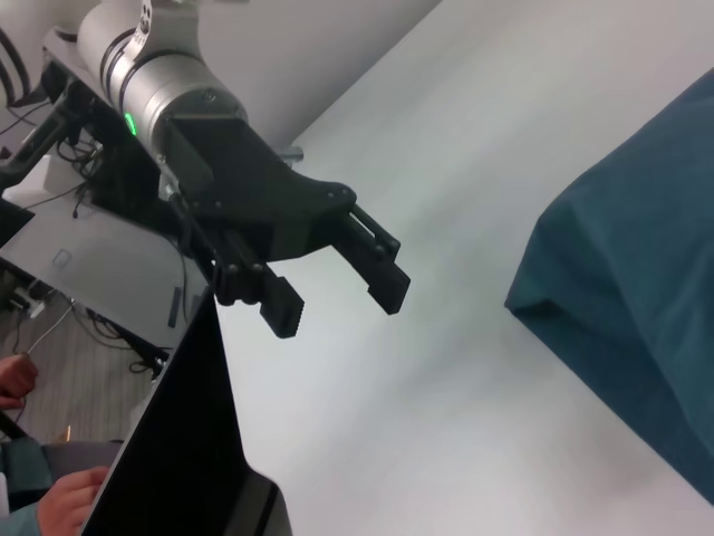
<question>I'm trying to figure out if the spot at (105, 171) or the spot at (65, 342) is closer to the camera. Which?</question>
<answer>the spot at (105, 171)</answer>
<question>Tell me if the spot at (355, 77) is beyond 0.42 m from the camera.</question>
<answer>yes</answer>
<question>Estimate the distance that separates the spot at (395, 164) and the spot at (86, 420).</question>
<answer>2.4 m</answer>
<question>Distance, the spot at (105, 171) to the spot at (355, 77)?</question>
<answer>1.3 m</answer>
